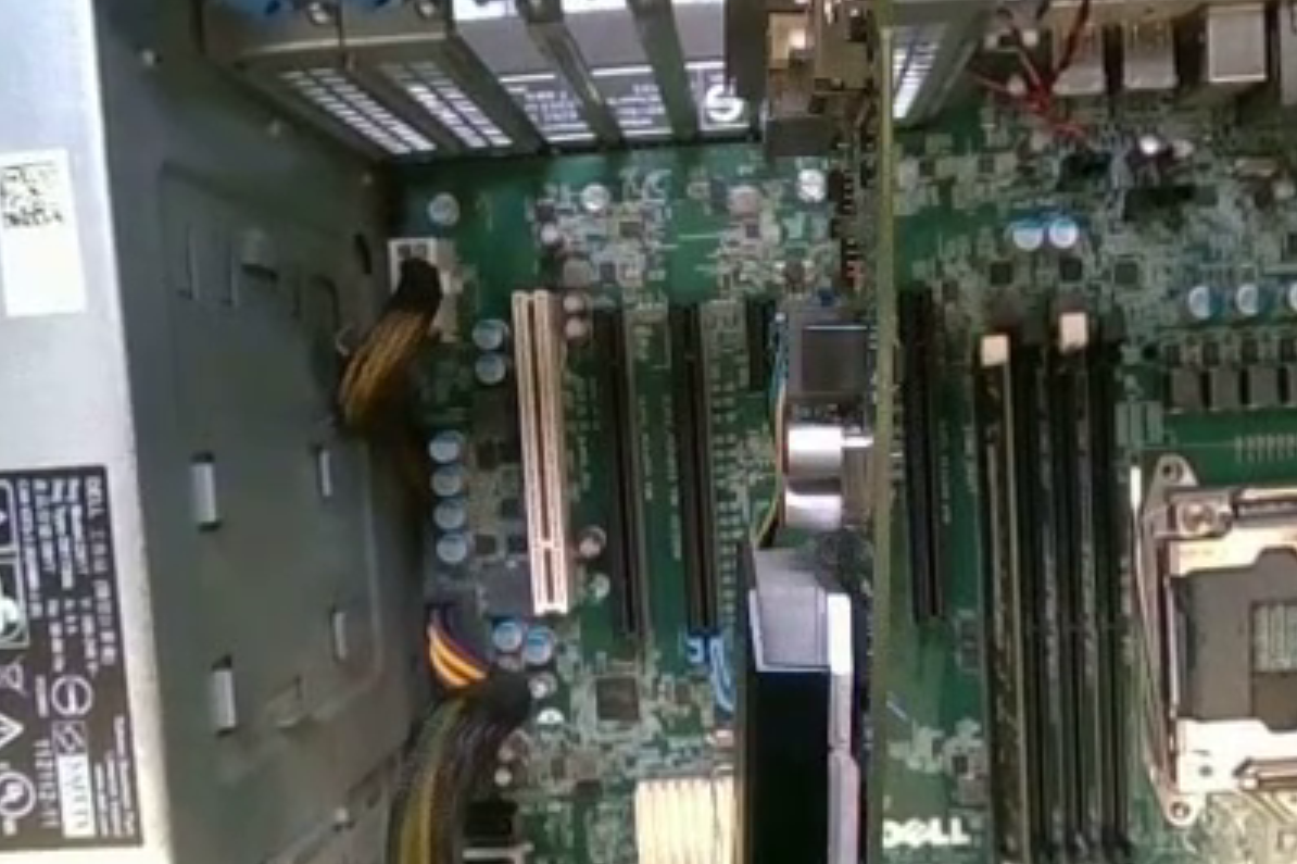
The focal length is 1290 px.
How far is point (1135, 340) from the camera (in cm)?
34.3
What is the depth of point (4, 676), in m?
0.215
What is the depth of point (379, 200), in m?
0.344
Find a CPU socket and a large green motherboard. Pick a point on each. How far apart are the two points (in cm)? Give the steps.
CPU socket: pixel (1279, 591), depth ≈ 34.6 cm
Large green motherboard: pixel (1272, 265), depth ≈ 34.0 cm
Gap across the image ≈ 8.7 cm
Depth gap = 34.6 - 34.0 = 0.6 cm
Distance = √(gap across the image² + depth gap²) = √(8.7² + 0.6²) = 8.7 cm
